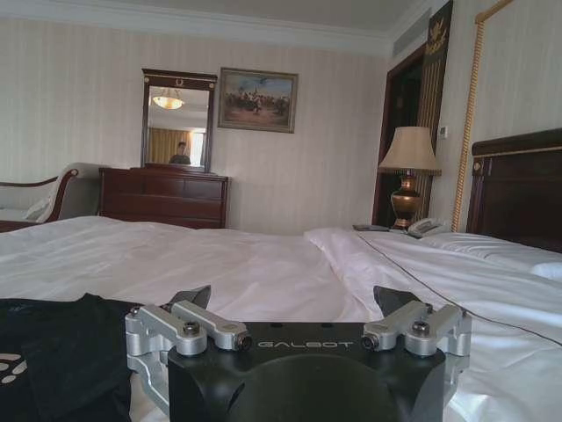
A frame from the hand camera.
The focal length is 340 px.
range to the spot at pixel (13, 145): 3.48 m.
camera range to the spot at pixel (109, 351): 0.49 m.
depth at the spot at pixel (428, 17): 2.80 m.
